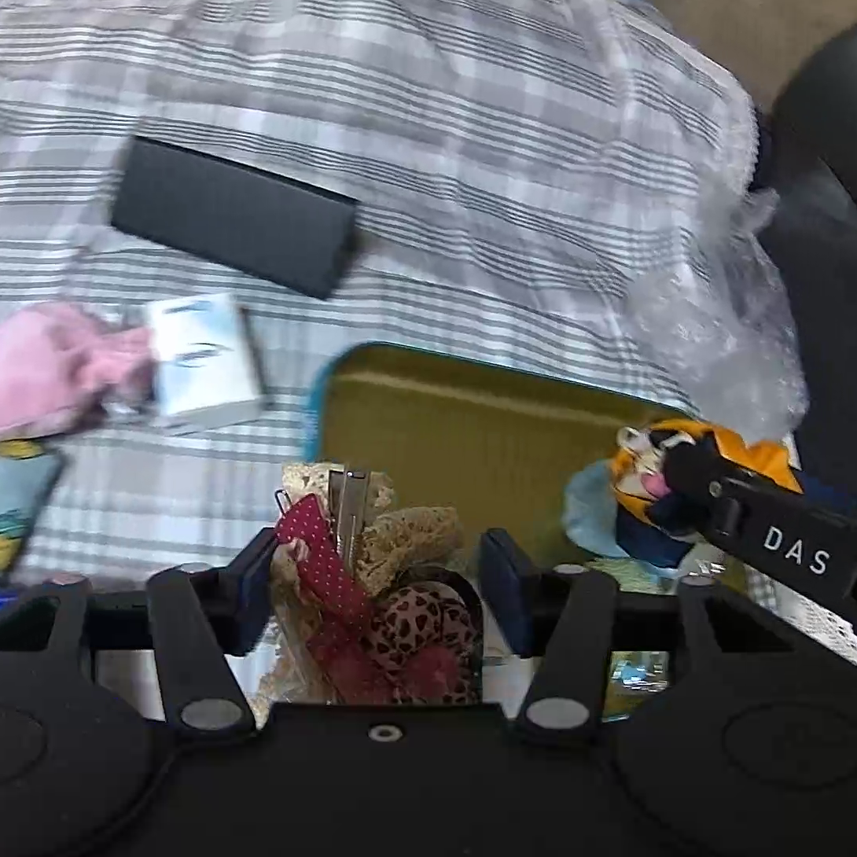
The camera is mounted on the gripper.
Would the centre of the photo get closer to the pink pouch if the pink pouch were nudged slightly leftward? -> no
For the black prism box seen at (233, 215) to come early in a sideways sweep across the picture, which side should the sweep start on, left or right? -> left
